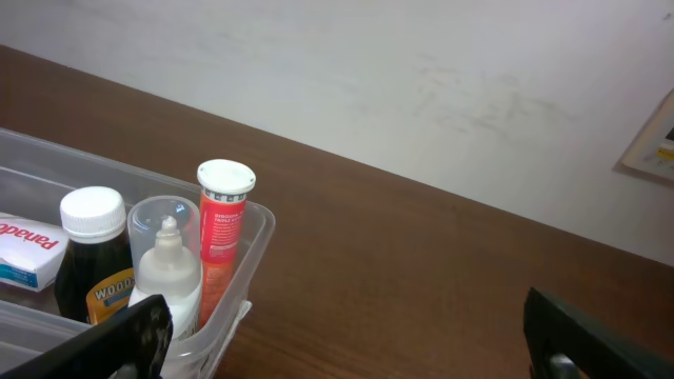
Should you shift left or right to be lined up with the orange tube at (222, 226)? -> left
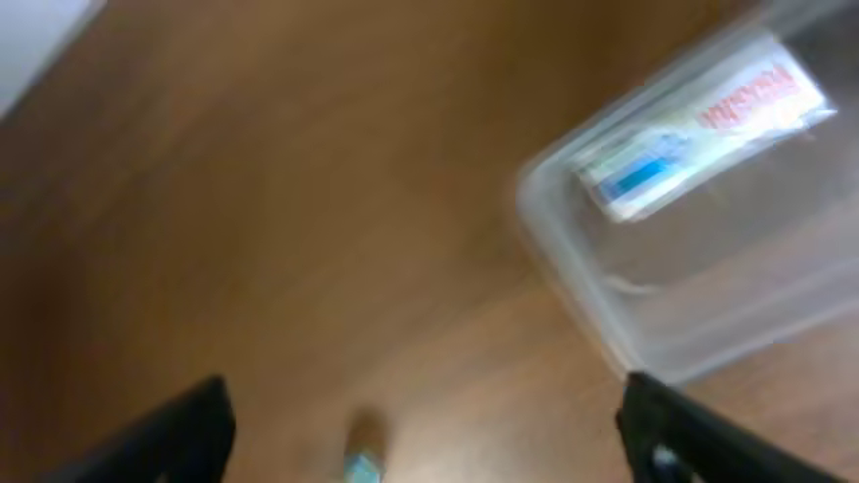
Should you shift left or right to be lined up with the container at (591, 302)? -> right
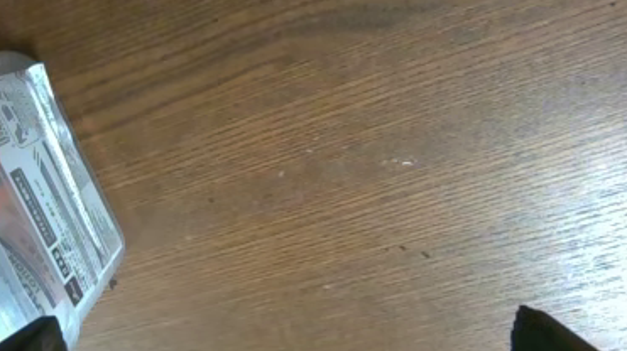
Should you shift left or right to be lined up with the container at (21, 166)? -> left
